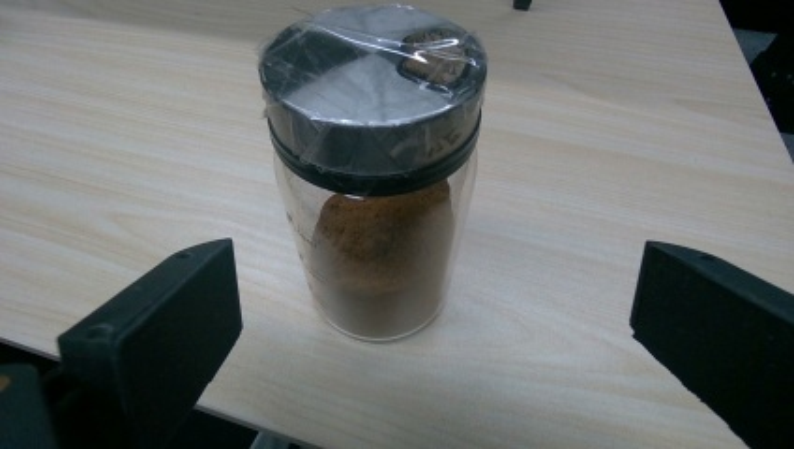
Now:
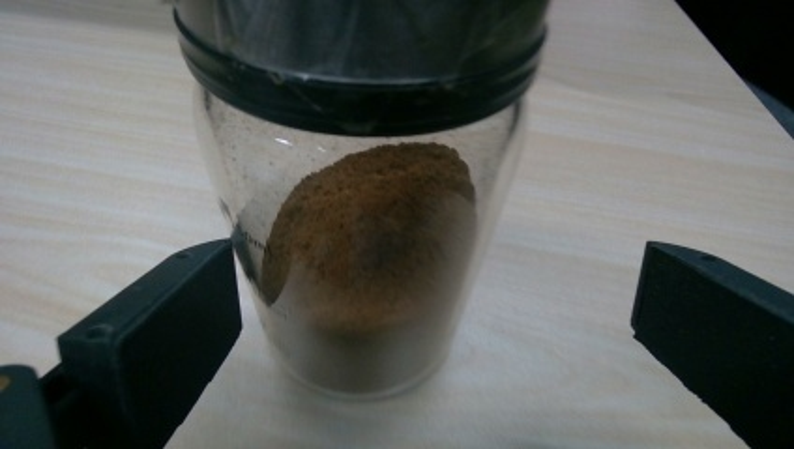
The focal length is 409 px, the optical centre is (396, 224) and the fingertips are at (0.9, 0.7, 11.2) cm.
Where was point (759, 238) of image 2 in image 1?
[718, 243]
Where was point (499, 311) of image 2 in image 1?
[481, 287]
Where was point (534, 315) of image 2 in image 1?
[508, 293]
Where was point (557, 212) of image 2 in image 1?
[543, 211]
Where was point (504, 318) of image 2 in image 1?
[484, 293]
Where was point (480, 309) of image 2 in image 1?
[467, 285]
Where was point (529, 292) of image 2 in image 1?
[507, 275]
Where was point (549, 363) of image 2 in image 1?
[512, 331]
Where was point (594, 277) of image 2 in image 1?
[563, 267]
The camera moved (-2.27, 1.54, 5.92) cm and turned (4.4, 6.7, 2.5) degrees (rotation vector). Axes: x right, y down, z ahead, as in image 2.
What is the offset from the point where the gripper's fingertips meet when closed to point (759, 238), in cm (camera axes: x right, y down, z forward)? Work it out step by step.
In image 1: (718, 243)
Lens distortion: small
Without the rotation = (718, 243) rotated by (-4.4, -6.7, -2.5) degrees = (649, 260)
Shift in x = 649 - 759 = -110 px
Pixels from centre = 649 - 396 = 253 px
Depth = (focal length · move right - pixels from centre · move ahead) / shift = (409 · (-2.27) - 253 · 5.92) / (-110) = (-928.43 - 1497.76) / (-110) = -2426.19 / (-110) = 22.1 cm
Right of the camera ≈ 19.9 cm
Down from the camera ≈ 0.8 cm
From the fingertips = (right, down, depth) - fingertips = (19.9, 0.8, 22.1) - (0.9, 0.7, 11.2) = (19.0, 0.1, 10.9) cm
If I closed now, would that point be between the fingertips? no
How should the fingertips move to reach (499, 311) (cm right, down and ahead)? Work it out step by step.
In image 1: (481, 287)
Lens distortion: small
Without the rotation = (481, 287) rotated by (-4.4, -6.7, -2.5) degrees = (436, 315)
Shift in x = 436 - 499 = -63 px
Pixels from centre = 436 - 396 = 40 px
Depth = (focal length · move right - pixels from centre · move ahead) / shift = (409 · (-2.27) - 40 · 5.92) / (-63) = (-928.43 - 236.8) / (-63) = -1165.23 / (-63) = 18.5 cm
Right of the camera = (x - centre x) · depth / focal length = (499 - 396) · 18.5 / 409 = 4.7 cm
Down from the camera = (y - centre y) · depth / focal length = (311 - 224) · 18.5 / 409 = 3.9 cm
From the fingertips = (right, down, depth) - fingertips = (4.7, 3.9, 18.5) - (0.9, 0.7, 11.2) = (3.8, 3.2, 7.3) cm
If I closed now, would that point be between the fingertips? no
